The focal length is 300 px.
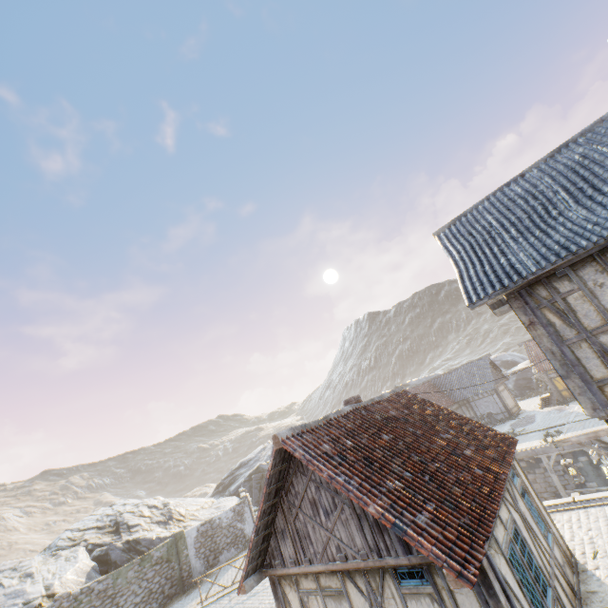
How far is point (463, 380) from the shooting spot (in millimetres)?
32750

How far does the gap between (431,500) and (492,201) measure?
8203 mm

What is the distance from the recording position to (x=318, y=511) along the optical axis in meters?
7.13

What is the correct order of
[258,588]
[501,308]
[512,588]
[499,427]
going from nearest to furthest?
[512,588] < [501,308] < [258,588] < [499,427]

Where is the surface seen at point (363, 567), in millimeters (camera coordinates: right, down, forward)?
(1229, 5457, 6293)

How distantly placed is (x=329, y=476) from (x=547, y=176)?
9264 millimetres

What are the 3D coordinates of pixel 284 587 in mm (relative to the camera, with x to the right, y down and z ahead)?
(-508, 7393, 7926)

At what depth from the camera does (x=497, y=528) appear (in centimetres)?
626

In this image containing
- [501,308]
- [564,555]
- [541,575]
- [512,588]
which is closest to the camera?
[512,588]

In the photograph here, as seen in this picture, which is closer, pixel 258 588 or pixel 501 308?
pixel 501 308

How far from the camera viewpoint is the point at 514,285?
266 inches

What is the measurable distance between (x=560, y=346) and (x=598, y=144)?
16.9ft

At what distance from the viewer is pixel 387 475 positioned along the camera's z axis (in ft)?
22.0

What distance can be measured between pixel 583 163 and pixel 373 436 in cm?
867

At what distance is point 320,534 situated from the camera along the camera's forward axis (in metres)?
7.05

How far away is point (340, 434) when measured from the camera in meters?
8.07

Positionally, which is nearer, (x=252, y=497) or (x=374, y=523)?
(x=374, y=523)

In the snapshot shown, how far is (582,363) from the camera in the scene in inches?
246

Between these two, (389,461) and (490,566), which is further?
(389,461)

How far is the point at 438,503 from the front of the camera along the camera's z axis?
617 cm

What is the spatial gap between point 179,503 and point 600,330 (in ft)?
126

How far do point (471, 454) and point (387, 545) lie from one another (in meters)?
4.03

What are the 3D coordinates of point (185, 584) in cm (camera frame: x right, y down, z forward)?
(-753, 1788, 1936)
